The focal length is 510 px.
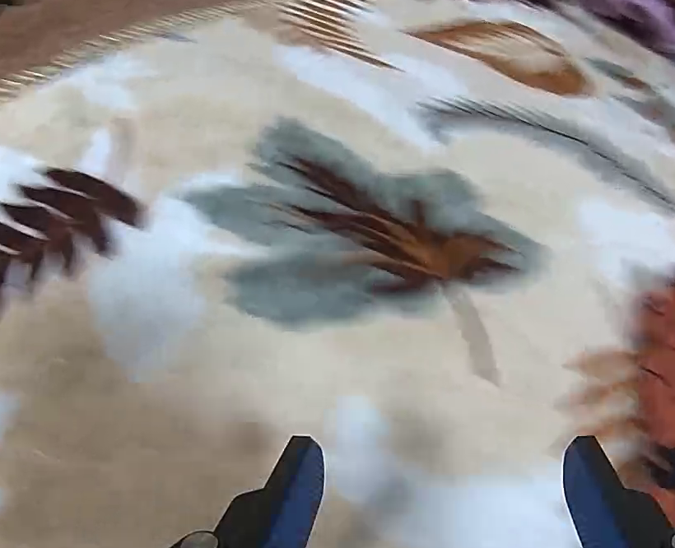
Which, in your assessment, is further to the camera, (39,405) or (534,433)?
(534,433)

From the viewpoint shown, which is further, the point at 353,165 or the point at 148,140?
the point at 353,165

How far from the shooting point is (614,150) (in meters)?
0.344

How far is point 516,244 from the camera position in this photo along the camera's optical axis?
23.9 centimetres

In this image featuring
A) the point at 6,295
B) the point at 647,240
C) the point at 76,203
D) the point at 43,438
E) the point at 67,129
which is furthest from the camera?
the point at 647,240

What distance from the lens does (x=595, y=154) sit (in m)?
0.329

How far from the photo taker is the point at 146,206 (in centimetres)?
19.6

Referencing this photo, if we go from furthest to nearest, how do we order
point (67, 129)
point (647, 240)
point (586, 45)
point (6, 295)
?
1. point (586, 45)
2. point (647, 240)
3. point (67, 129)
4. point (6, 295)

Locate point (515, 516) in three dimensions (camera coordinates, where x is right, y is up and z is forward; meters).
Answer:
(0.060, -0.085, 0.153)

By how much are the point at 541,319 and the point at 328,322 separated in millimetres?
99

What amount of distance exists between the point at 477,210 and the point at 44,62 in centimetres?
25.9

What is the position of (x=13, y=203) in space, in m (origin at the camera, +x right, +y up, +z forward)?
(-0.139, 0.032, 0.181)

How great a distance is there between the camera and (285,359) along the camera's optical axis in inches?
6.84

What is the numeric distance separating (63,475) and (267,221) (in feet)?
0.406

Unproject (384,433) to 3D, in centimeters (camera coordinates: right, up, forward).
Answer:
(1.5, -5.4, 16.5)

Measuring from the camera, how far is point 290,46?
310mm

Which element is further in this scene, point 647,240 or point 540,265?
point 647,240

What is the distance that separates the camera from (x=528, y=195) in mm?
272

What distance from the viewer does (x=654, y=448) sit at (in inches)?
6.92

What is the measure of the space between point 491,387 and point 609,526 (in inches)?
4.48

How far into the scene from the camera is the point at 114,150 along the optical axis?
210 mm

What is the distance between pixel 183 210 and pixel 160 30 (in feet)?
0.539

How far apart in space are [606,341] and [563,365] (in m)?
0.036
